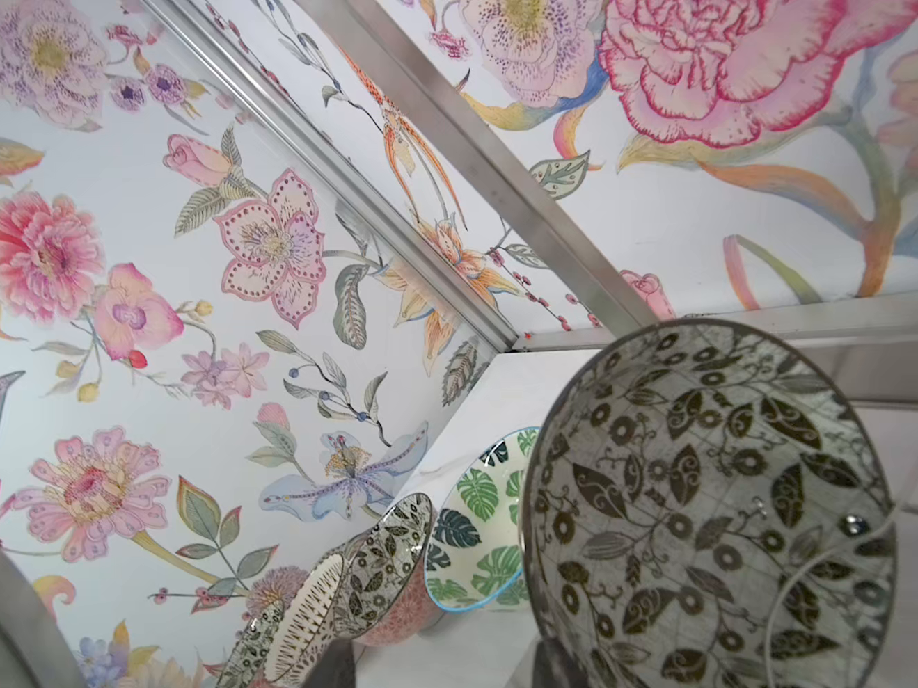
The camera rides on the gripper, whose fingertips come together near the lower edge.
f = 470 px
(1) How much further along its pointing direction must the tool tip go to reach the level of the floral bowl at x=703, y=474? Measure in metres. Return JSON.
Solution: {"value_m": 0.084}
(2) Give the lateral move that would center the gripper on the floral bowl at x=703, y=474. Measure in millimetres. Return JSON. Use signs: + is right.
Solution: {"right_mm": 98}
